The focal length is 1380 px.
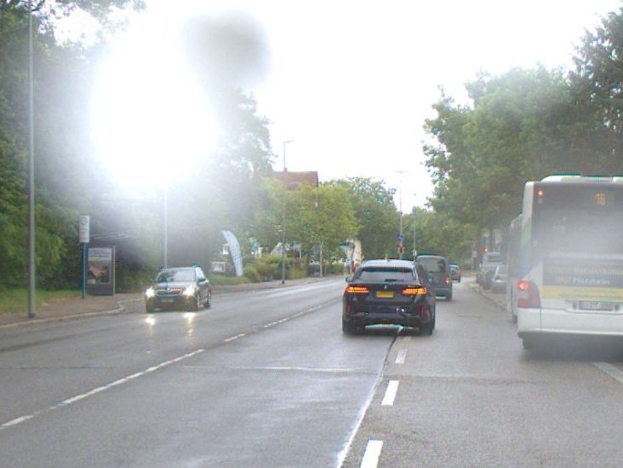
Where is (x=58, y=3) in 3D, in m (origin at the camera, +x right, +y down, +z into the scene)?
(-10.01, -8.71, 55.82)

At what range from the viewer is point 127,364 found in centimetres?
1967

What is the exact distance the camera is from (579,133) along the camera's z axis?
153 feet

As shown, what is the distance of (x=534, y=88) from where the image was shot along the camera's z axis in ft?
168

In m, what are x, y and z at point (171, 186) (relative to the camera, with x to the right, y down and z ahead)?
(-7.97, -2.57, 79.55)

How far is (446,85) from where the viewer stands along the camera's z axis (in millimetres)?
64196

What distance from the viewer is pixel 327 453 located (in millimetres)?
10948

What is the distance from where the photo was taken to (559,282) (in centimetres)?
2176

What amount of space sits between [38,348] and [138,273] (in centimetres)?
5019

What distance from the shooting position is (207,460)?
10.5m

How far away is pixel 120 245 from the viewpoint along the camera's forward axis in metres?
73.0

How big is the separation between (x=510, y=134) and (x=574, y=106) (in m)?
4.69

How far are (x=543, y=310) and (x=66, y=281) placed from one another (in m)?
50.0

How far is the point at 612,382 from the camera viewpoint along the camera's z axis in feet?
58.3

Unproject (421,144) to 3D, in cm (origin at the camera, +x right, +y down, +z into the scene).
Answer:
(526, -406, 6544)
